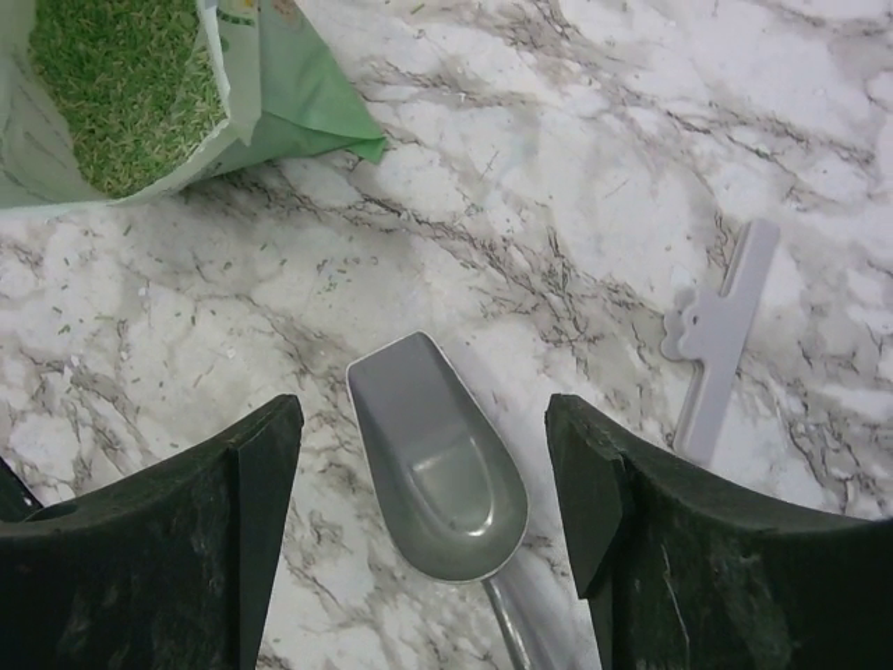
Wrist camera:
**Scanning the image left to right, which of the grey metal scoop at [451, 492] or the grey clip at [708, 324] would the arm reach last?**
the grey clip

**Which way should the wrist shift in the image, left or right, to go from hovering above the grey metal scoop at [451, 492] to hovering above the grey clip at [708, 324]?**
right

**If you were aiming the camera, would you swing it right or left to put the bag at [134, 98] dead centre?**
left

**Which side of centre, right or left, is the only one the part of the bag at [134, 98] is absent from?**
right

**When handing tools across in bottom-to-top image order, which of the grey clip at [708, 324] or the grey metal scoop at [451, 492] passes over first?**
the grey metal scoop

